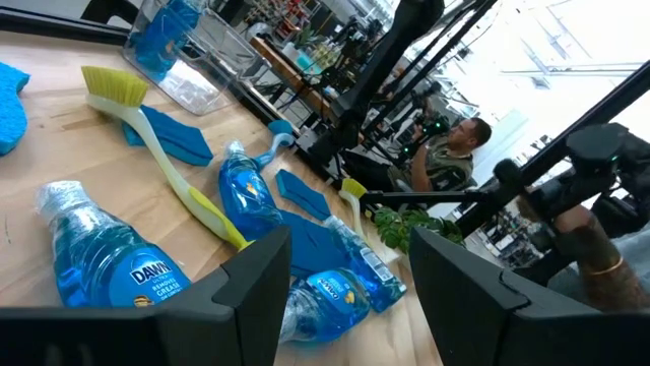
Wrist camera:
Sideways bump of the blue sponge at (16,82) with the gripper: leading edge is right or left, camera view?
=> left
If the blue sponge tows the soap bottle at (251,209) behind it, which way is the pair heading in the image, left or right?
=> left
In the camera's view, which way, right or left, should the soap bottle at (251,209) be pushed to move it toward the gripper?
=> right
